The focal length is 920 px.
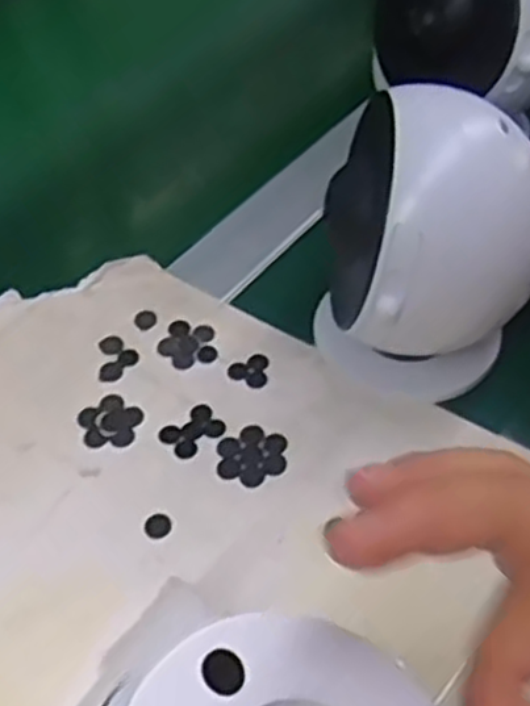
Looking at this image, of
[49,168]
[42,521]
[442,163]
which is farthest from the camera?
[49,168]

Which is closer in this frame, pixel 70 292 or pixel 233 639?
pixel 233 639

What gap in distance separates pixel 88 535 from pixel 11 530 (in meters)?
0.03

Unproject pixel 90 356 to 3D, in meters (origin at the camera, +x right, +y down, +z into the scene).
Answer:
(-0.078, 0.001, 0.426)

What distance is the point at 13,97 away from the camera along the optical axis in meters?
1.32

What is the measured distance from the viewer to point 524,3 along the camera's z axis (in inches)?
17.19

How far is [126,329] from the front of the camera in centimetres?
43.4

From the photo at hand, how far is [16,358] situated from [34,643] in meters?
0.13

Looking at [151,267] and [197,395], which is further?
[151,267]

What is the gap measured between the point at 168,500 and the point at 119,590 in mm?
40

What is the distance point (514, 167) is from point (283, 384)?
0.14m

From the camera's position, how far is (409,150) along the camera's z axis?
1.066 ft

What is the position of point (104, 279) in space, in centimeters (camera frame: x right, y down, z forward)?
(-7.6, -3.6, 45.3)

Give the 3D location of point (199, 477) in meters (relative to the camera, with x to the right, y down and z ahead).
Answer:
(-0.026, 0.051, 0.381)

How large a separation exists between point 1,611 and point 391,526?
207 mm

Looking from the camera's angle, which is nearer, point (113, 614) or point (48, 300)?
point (113, 614)

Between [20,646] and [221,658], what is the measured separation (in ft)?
0.55

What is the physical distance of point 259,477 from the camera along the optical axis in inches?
14.91

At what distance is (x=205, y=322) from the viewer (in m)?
0.44

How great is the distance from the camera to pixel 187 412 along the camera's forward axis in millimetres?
402

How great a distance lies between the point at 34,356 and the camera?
427 millimetres

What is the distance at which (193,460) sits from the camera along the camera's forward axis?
0.39 meters

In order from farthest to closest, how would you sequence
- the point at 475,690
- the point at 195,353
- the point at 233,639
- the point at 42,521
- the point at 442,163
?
the point at 195,353
the point at 42,521
the point at 442,163
the point at 233,639
the point at 475,690
